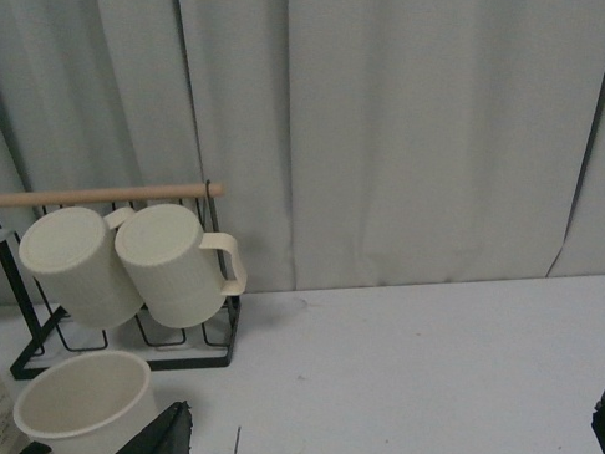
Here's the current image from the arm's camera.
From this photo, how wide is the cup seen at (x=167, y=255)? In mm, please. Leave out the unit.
94
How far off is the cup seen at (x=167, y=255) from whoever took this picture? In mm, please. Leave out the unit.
417
